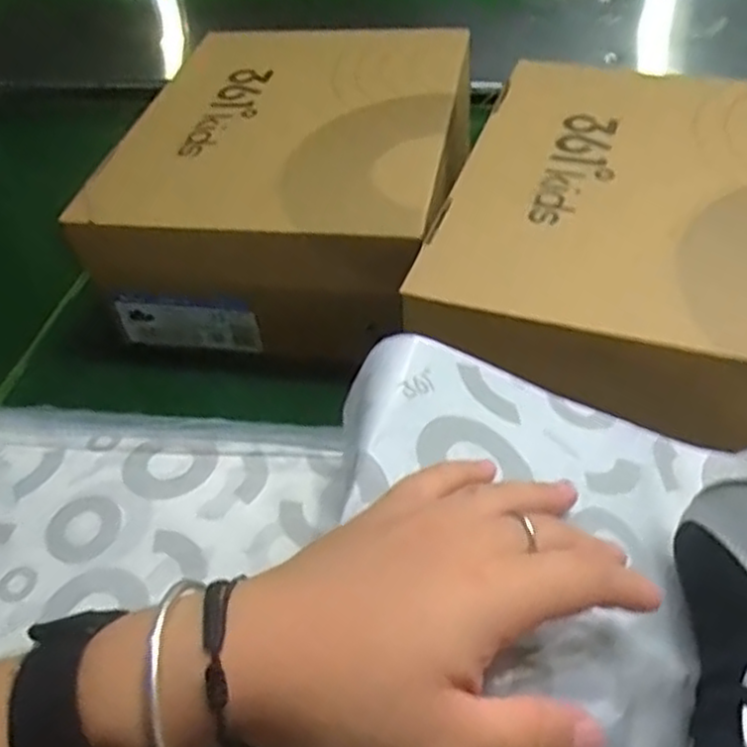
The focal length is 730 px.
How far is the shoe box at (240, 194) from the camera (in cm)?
55.0
